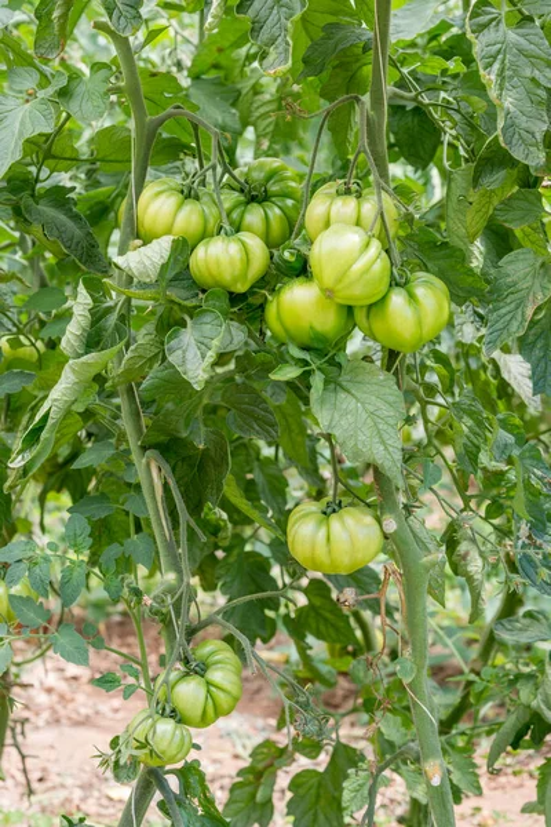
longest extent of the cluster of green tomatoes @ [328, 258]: 0.3 meters.
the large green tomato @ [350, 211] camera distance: 1.3 meters.
